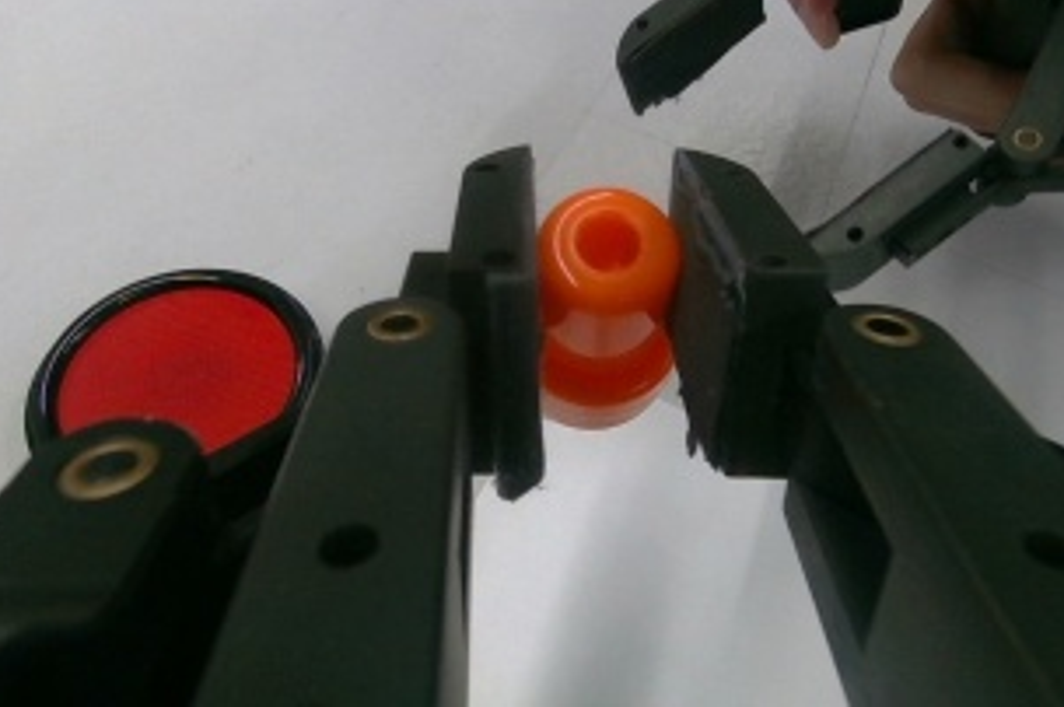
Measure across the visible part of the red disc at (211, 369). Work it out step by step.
True span ≈ 5.6 cm
Opposite edges: (74, 350), (296, 382)
Span in the image = sqrt((296 - 74)^2 + (382 - 350)^2) = 224 px
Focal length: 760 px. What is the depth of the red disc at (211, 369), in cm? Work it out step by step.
Depth = focal length * true span / span in the image = 760 * 5.6 / 224 = 19.0 cm
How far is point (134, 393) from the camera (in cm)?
18.2
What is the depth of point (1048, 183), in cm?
14.8
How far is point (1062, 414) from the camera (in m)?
0.220
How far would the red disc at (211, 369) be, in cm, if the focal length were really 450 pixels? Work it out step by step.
Depth = focal length * true span / span in the image = 450 * 5.6 / 224 = 11.2 cm
